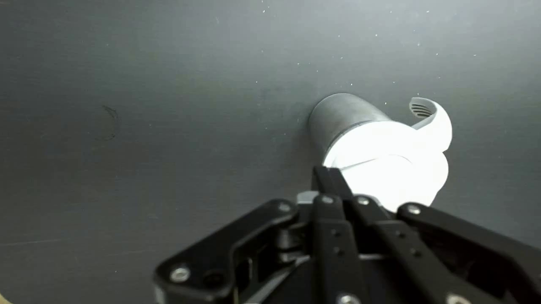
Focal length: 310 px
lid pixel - (388, 181)
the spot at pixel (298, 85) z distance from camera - 45.5 cm
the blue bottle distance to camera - not visible
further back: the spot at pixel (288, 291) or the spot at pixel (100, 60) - the spot at pixel (100, 60)
